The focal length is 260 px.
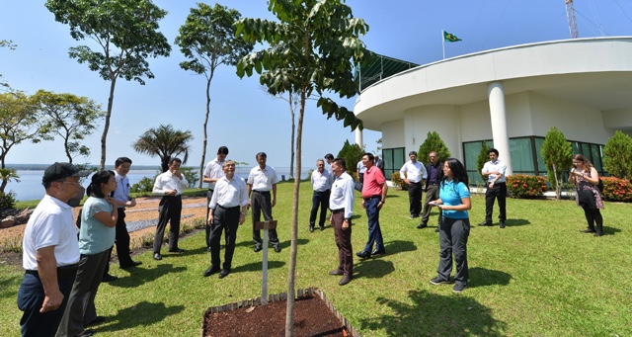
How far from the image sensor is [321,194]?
662cm

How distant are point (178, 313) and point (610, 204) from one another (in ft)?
42.7

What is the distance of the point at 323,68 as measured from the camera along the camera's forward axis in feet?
8.38

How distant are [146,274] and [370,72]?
20.7 meters

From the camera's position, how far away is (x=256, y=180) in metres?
5.58

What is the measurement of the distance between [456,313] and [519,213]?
255 inches

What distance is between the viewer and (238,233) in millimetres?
6910

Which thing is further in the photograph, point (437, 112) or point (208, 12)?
point (208, 12)

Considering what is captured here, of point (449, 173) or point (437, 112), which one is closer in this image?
point (449, 173)

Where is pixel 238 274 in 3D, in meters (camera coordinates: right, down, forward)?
(-1.28, 1.74, 4.29)

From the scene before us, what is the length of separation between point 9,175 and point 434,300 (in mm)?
17872

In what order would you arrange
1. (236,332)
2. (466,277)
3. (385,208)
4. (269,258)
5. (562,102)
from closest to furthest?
(236,332) → (466,277) → (269,258) → (385,208) → (562,102)

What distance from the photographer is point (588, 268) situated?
3.97 meters

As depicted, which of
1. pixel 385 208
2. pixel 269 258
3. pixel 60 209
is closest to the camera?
pixel 60 209

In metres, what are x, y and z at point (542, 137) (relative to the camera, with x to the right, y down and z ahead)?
(10.76, -1.45, 12.34)

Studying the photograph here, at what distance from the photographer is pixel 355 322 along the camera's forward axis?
2.85 meters

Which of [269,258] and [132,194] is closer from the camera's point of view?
[269,258]

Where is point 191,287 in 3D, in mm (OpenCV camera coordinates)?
(-1858, 1763, 3865)

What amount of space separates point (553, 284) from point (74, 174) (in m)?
5.64

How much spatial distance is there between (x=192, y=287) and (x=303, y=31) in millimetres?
3790

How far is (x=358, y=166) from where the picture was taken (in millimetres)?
10094

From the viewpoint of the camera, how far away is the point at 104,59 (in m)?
17.3

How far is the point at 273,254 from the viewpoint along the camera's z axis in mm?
5184
